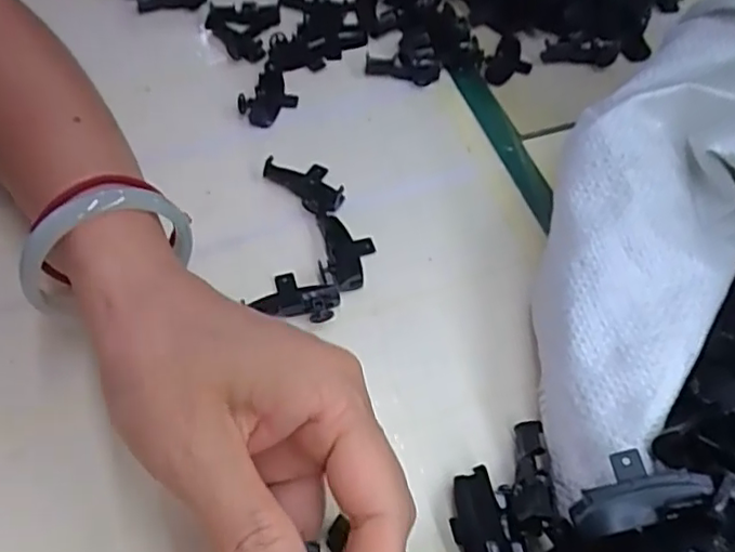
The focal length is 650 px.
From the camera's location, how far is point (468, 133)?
0.338 m

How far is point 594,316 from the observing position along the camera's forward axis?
23.9cm

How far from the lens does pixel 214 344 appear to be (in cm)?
18.3

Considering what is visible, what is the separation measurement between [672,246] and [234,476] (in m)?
0.176

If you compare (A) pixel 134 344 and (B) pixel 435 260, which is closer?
(A) pixel 134 344

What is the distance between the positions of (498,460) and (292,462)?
0.093m

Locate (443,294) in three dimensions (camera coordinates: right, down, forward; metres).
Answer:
(0.033, 0.008, 0.290)

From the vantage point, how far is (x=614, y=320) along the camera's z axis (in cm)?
23.6

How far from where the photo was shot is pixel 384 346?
0.279 m

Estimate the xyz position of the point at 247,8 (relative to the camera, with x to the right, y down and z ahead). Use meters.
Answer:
(-0.070, -0.156, 0.373)

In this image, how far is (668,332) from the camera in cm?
23.1

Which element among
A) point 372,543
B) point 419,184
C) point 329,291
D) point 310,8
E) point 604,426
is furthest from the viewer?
point 310,8

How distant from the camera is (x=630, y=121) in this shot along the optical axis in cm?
26.0

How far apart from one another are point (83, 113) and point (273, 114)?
0.366ft

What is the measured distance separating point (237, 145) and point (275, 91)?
0.036 m

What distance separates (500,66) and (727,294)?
0.591 ft

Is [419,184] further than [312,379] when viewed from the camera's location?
Yes

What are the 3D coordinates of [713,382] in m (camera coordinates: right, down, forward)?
(0.121, 0.037, 0.235)

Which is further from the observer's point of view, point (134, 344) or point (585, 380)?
point (585, 380)

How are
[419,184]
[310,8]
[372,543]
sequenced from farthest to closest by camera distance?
[310,8], [419,184], [372,543]

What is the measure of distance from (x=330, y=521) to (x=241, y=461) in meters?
0.067

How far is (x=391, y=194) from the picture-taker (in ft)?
1.032

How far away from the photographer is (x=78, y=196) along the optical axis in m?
0.214
